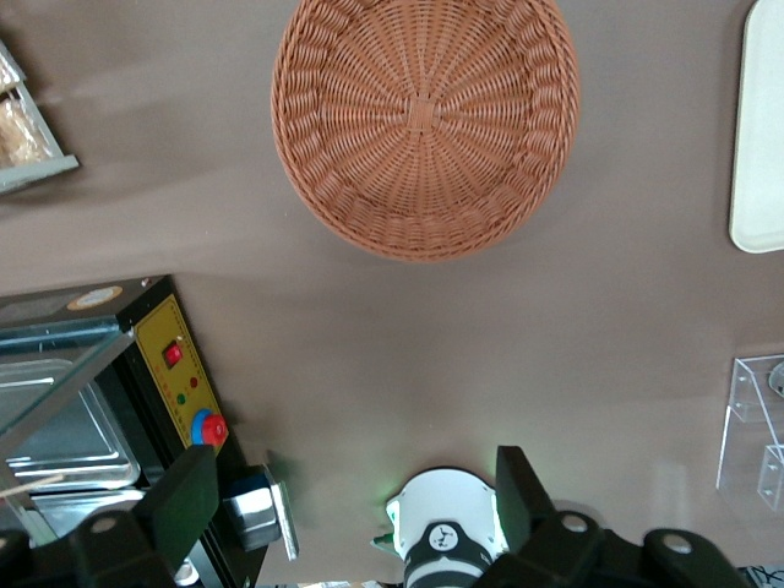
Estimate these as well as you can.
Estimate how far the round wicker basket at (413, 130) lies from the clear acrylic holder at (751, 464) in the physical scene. ~0.663 metres
